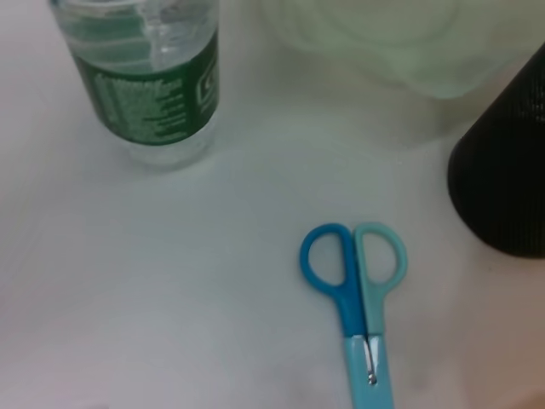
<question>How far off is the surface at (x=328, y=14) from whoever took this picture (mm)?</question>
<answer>The surface at (x=328, y=14) sits about 293 mm away.</answer>
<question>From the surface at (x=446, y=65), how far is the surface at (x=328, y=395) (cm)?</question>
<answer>Estimated: 19.0 cm.</answer>
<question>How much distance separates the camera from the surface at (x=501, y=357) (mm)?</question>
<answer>I'd say 240 mm.</answer>
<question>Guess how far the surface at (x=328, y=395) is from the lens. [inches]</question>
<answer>It's 8.9 in away.</answer>
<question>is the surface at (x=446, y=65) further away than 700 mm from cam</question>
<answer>No</answer>
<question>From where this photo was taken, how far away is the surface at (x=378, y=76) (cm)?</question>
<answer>29.2 cm, roughly.</answer>
